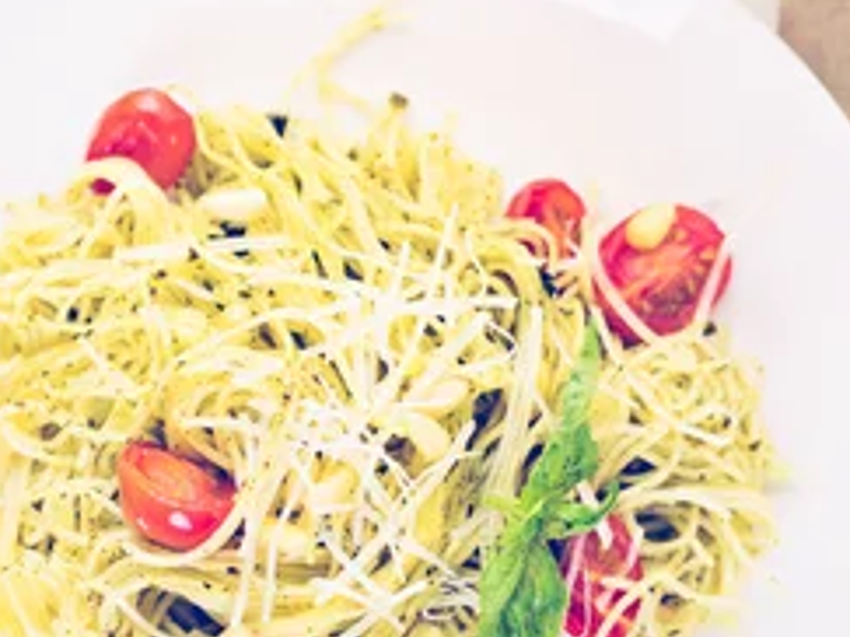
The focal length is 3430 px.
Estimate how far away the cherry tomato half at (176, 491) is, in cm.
66.0
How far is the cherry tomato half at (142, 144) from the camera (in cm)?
68.2
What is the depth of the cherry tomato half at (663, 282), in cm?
68.3
